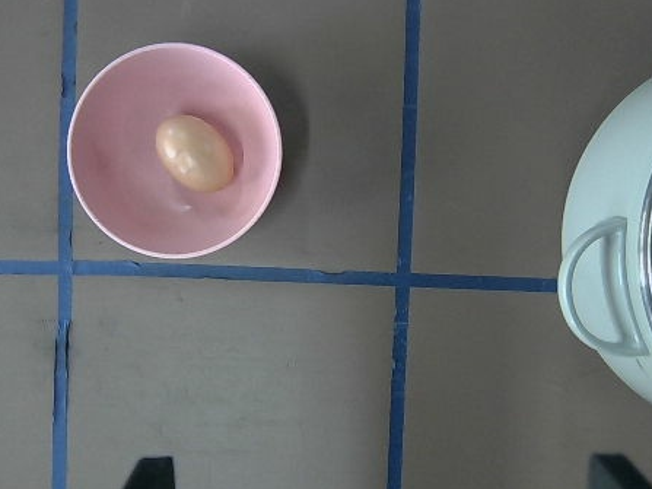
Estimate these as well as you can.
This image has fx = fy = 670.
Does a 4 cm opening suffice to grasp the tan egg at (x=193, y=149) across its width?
no
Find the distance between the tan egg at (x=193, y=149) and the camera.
About 17.9 in.
